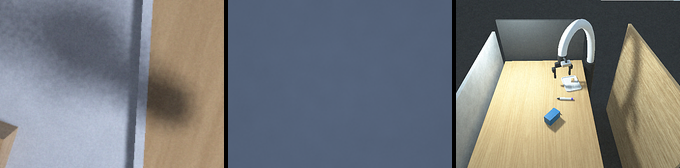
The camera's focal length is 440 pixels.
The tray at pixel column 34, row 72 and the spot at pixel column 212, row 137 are 9.3 cm apart.
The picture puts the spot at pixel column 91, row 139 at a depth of 21.6 cm.
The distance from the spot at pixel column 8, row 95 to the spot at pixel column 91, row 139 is 4.5 cm.
